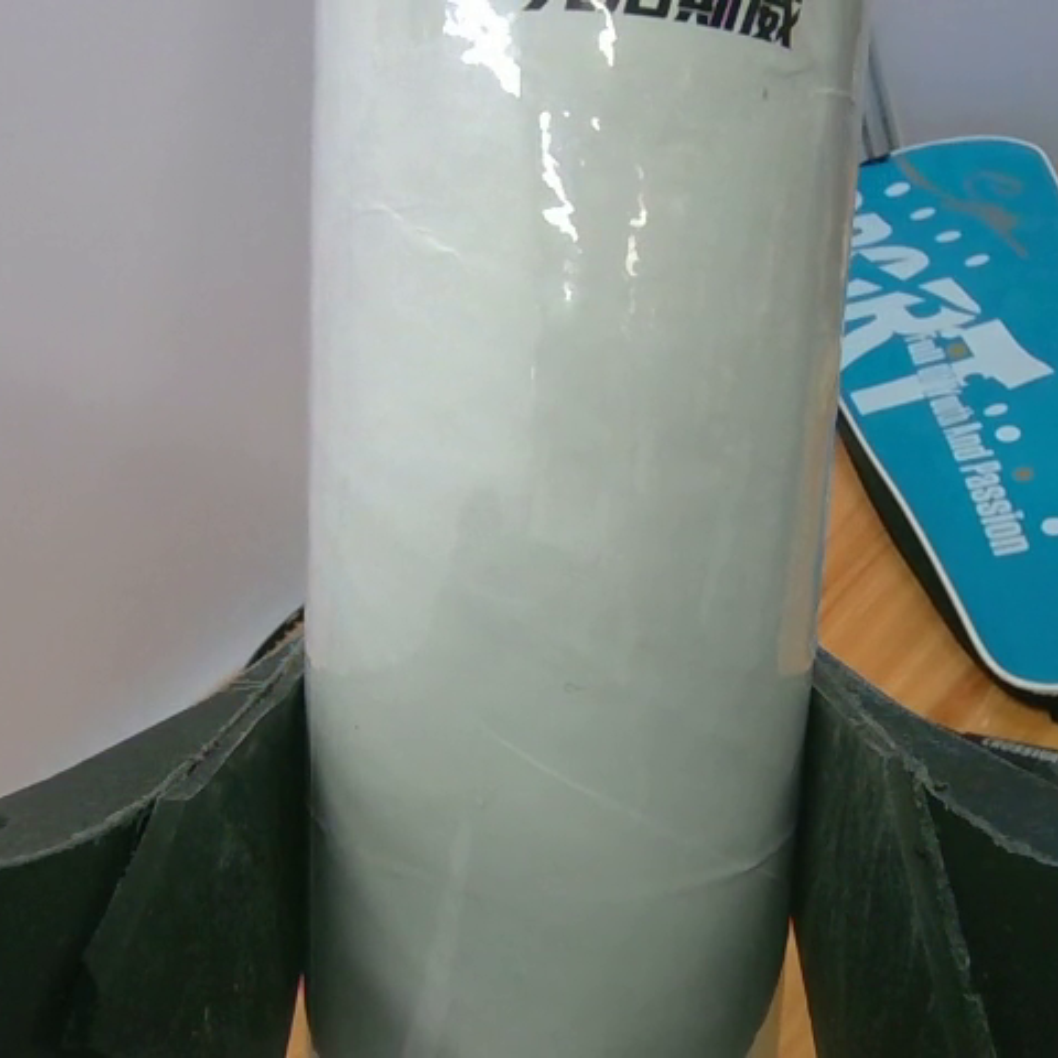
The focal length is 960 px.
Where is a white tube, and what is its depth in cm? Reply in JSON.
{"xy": [585, 164], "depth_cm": 8.5}
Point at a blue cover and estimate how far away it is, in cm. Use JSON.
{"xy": [1032, 474], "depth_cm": 45.9}
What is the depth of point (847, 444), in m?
0.571
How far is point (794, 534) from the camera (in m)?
0.100
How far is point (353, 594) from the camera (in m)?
0.099
